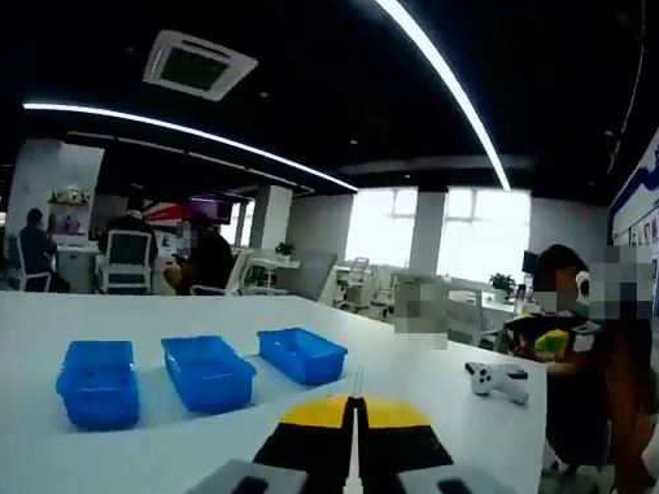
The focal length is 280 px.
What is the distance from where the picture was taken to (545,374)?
51.5 centimetres

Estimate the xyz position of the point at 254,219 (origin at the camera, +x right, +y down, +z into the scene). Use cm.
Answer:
(-177.5, -66.5, 634.3)

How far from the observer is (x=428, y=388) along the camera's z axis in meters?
0.468

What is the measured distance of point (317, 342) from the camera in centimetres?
58.0

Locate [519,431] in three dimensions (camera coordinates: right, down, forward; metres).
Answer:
(0.305, 0.291, 0.285)

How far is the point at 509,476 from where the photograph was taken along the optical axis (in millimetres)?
188

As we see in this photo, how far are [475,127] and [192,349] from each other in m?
3.069

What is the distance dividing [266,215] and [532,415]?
624.5cm

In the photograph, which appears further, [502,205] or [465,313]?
[502,205]

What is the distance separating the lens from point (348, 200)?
6.027 meters

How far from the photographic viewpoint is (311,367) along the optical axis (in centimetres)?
45.1

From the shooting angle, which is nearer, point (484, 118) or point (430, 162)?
point (484, 118)

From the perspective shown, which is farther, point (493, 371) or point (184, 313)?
point (184, 313)

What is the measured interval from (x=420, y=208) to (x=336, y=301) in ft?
7.948

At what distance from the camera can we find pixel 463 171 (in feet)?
14.342

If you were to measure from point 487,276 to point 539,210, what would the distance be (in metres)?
1.541

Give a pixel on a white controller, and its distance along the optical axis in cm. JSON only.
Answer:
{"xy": [492, 380], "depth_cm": 42.7}

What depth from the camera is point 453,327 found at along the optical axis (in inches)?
77.81
